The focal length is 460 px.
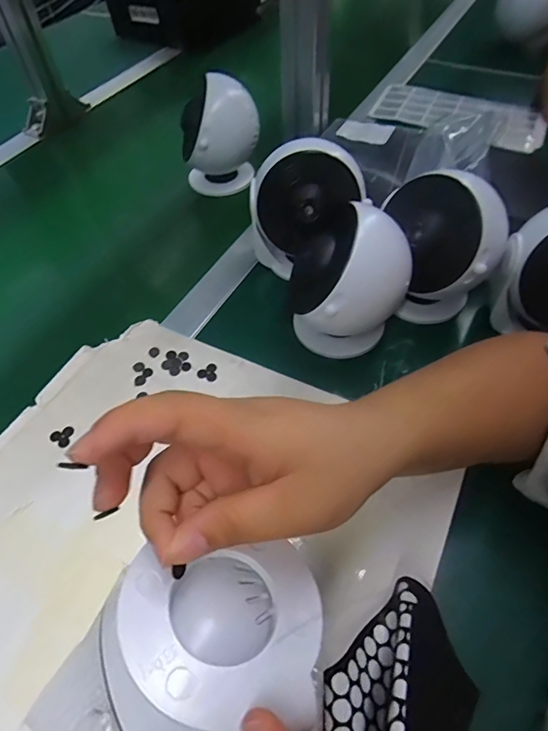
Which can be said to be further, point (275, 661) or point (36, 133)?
point (36, 133)

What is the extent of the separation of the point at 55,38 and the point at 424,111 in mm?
889

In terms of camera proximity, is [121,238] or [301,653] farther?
[121,238]

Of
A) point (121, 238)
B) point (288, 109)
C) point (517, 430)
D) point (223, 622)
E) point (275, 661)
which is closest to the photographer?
point (275, 661)

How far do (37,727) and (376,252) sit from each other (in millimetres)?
357

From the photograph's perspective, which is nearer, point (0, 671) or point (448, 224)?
point (0, 671)

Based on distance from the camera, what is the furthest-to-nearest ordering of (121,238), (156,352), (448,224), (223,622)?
(121,238)
(156,352)
(448,224)
(223,622)

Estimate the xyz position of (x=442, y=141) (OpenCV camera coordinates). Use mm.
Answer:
(172, -228, 469)

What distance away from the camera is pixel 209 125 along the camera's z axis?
0.526 meters

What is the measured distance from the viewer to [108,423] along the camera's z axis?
0.510ft

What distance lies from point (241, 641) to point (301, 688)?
33 millimetres

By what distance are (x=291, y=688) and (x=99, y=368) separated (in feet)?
1.050

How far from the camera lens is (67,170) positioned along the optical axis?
2.588 ft

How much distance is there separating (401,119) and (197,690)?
75.8cm

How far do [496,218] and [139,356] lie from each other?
0.332 metres

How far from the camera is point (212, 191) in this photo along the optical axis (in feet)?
1.969

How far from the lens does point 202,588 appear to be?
0.219 meters

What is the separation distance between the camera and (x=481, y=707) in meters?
0.267

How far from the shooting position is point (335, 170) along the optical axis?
1.383 feet

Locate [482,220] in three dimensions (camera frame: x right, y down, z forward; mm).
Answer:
(169, -118, 374)

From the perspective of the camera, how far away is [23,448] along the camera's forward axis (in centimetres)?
37.7

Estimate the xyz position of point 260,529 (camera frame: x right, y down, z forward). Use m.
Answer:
(-0.005, 0.065, 0.181)

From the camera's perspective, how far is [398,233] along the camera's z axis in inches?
14.58
